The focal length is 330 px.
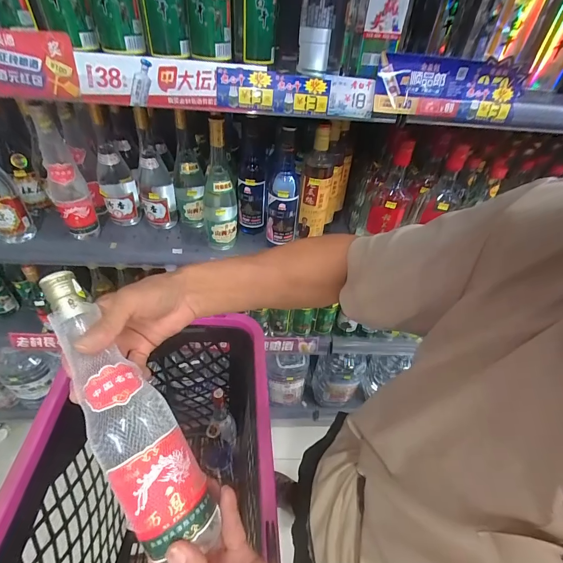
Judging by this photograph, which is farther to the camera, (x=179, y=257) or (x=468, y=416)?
(x=179, y=257)

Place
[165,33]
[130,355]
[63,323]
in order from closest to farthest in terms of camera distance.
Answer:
[63,323] < [130,355] < [165,33]

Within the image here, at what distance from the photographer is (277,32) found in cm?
48.9

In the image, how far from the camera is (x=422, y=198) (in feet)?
2.261

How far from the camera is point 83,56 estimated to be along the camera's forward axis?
0.463 meters

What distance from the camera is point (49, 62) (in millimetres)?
462

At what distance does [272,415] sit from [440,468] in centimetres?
100.9

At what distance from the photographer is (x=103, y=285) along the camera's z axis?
33.22 inches

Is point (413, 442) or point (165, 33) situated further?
point (165, 33)

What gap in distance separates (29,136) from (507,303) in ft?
2.884

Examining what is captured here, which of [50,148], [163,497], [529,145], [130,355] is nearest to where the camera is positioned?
[163,497]

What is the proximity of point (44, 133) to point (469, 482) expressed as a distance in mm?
772

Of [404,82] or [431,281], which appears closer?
[431,281]

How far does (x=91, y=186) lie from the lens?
2.332 feet

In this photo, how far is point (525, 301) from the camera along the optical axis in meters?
0.201

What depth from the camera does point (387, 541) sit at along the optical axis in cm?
26.9

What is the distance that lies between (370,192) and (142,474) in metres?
0.640

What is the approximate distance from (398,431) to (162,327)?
24.6cm

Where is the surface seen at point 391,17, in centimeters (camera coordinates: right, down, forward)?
(14.9, -35.5, 43.8)

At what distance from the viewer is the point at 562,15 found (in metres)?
0.450

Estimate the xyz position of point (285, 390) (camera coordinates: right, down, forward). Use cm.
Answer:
(1.4, 36.5, 109.2)

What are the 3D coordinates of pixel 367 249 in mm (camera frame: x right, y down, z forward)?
(93, -34, 352)

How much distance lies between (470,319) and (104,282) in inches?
33.63
